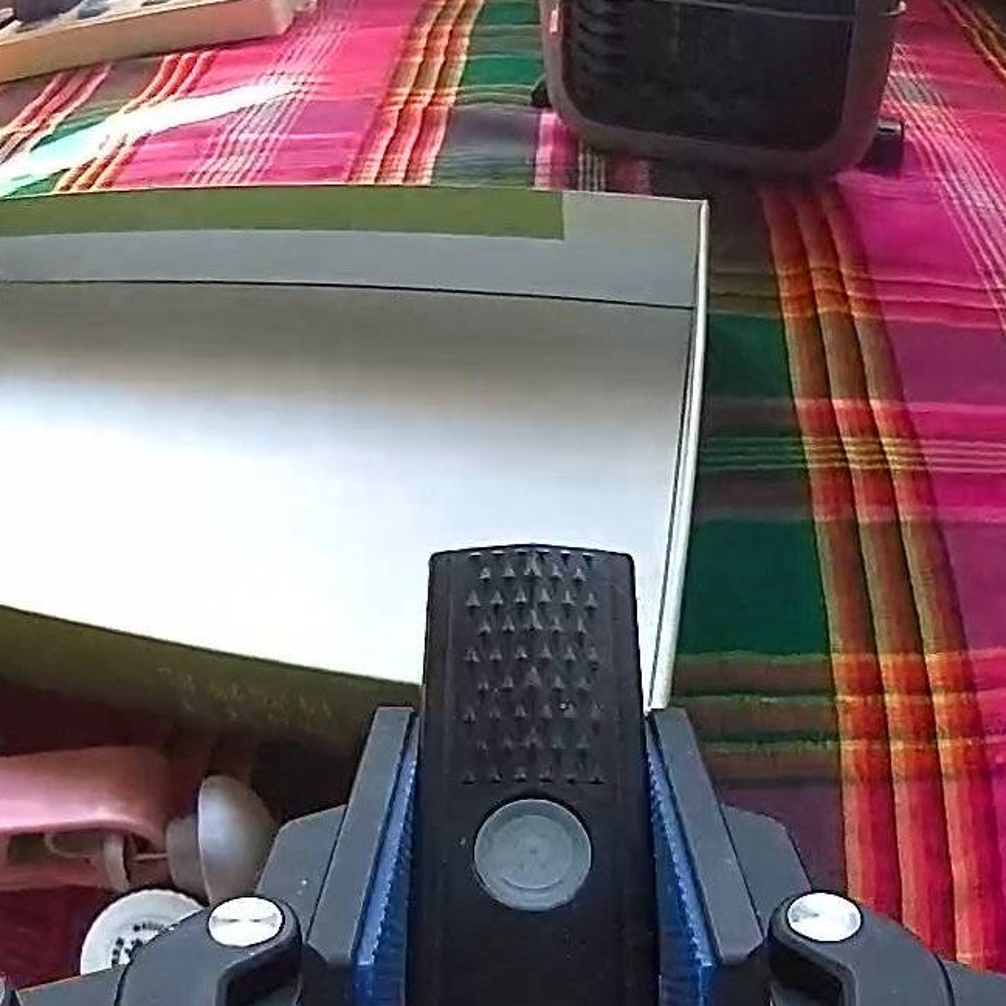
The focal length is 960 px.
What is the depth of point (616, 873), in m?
0.098
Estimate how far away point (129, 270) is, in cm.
28.1
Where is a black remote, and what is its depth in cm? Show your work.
Location: (530, 791)
Endpoints: (414, 804), (650, 804)
Size in pixels = 650 − 414 = 236 px
True size ≈ 2.6 cm
Depth = focal length × true size / size in pixels = 960 × 2.6 / 236 = 10.6 cm
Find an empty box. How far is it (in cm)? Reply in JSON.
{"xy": [157, 661], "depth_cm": 15.8}
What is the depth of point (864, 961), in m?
0.072
